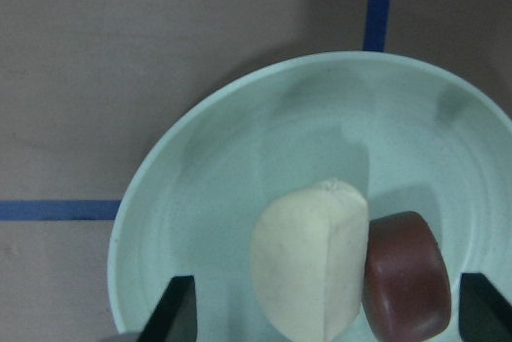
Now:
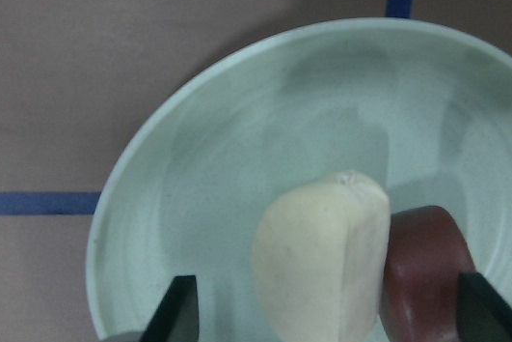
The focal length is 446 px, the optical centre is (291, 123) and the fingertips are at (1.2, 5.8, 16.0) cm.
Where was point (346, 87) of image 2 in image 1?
[331, 108]
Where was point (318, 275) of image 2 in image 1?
[305, 267]
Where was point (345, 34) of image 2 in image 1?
[328, 64]
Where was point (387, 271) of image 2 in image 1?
[367, 267]
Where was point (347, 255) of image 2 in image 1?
[330, 249]
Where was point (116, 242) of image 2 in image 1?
[133, 243]
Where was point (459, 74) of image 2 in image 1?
[428, 98]
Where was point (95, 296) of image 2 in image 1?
[115, 291]
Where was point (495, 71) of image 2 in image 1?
[457, 95]
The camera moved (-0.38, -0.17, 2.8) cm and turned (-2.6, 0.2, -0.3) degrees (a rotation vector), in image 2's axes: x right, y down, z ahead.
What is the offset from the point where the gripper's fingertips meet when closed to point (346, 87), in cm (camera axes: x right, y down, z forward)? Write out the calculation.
Same point in image 1: (331, 108)
Lens distortion: small
Without the rotation = (331, 108) rotated by (2.6, -0.2, 0.3) degrees = (330, 88)
Disparity in x = 330 - 346 = -16 px
Pixels from centre = 330 - 291 = 39 px
Depth = (focal length × move right - pixels from centre × move ahead) / disparity = (446 × (-0.38) - 39 × 2.8) / (-16) = (-169.48 - 109.2) / (-16) = -278.68 / (-16) = 17.4 cm
Right of the camera = (x - centre x) × depth / focal length = (346 - 291) × 17.4 / 446 = 2.1 cm
Down from the camera = (y - centre y) × depth / focal length = (87 - 123) × 17.4 / 446 = -1.4 cm
Offset = (right, down, depth) - fingertips = (2.1, -1.4, 17.4) - (1.2, 5.8, 16.0) = (0.9, -7.2, 1.4) cm
Would closing now pinch that exact spot? no
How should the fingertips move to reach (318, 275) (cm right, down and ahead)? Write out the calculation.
Same point in image 1: (305, 267)
Lens distortion: small
Without the rotation = (305, 267) rotated by (2.6, -0.2, 0.3) degrees = (303, 245)
Disparity in y = 245 - 275 = -30 px
Pixels from centre = 245 - 123 = 122 px
Depth = (focal length × move down - pixels from centre × move ahead) / disparity = (446 × (-0.17) - 122 × 2.8) / (-30) = (-75.82 - 341.6) / (-30) = -417.42 / (-30) = 13.9 cm
Right of the camera = (x - centre x) × depth / focal length = (318 - 291) × 13.9 / 446 = 0.8 cm
Down from the camera = (y - centre y) × depth / focal length = (275 - 123) × 13.9 / 446 = 4.7 cm
Offset = (right, down, depth) - fingertips = (0.8, 4.7, 13.9) - (1.2, 5.8, 16.0) = (-0.4, -1.1, -2.1) cm
Would closing now pinch that exact spot? maybe
